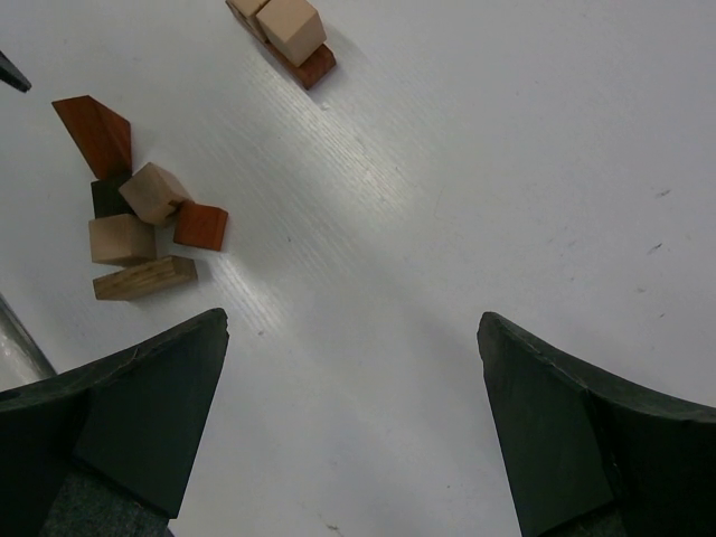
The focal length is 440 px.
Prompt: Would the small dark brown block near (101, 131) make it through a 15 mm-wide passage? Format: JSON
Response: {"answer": false}

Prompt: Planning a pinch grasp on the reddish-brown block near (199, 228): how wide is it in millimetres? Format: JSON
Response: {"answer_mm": 33}

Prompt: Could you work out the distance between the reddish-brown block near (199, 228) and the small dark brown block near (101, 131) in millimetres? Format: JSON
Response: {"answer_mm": 102}

